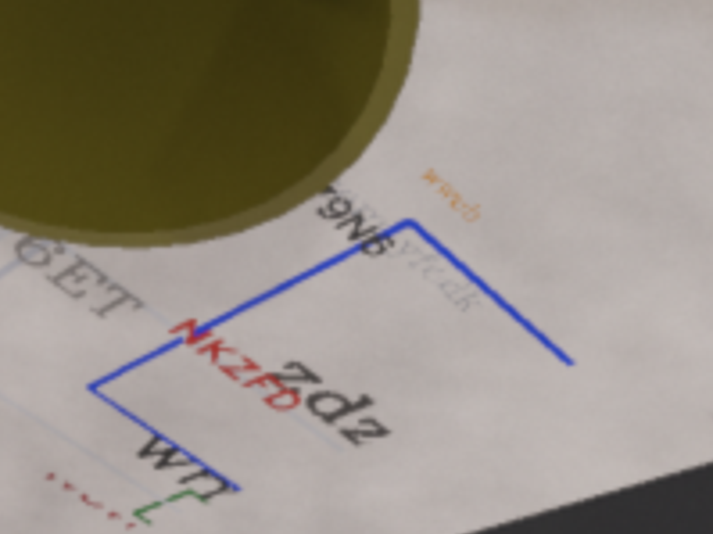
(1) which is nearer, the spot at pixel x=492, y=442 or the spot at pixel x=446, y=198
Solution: spot at pixel x=446, y=198
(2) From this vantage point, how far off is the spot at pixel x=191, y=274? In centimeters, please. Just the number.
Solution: 32
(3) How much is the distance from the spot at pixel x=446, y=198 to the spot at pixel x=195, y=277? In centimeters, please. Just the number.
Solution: 7
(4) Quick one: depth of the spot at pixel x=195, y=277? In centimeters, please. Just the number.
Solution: 32
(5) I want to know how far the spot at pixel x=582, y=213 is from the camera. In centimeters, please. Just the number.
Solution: 29
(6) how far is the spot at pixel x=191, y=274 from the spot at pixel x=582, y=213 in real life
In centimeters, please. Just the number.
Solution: 9
